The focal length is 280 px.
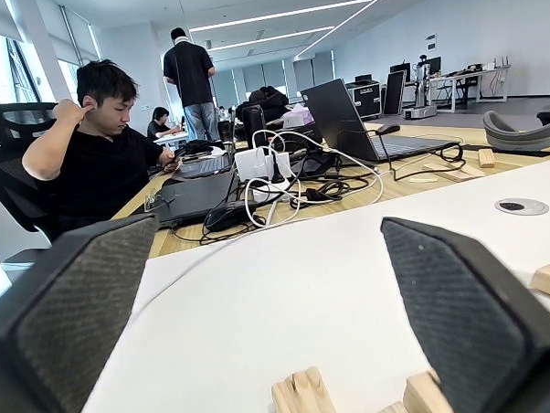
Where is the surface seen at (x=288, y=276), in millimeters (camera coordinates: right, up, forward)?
(18, -95, 370)

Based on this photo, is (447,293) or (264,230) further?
(264,230)

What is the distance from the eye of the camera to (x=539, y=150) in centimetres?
62.9

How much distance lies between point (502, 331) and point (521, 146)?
81.7 cm

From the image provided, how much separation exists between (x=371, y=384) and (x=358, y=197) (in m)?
0.44

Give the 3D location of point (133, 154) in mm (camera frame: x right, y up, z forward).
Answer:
(-589, 215, 1154)

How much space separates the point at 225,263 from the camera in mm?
435

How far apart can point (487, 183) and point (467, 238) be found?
0.60 metres

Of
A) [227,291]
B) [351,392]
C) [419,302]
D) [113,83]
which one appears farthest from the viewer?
[113,83]

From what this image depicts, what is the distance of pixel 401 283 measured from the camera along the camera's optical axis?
8.2 cm

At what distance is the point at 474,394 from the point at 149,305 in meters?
0.39

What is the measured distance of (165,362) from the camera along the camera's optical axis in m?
0.27

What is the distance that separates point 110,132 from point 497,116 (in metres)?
1.23

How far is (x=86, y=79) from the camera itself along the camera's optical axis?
0.96 m

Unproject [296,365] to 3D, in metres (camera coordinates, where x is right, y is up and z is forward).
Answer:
(0.019, -0.140, 0.238)

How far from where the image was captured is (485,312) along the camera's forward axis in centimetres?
5.2

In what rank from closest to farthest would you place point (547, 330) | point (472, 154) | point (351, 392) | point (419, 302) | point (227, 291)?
point (547, 330), point (419, 302), point (351, 392), point (227, 291), point (472, 154)

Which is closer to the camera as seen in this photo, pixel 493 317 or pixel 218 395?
pixel 493 317

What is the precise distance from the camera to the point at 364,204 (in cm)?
57.4

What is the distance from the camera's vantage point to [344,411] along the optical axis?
19.6cm

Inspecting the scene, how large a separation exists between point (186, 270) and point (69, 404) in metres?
0.40

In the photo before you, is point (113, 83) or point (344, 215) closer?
point (344, 215)

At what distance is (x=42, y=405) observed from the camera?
0.159 ft
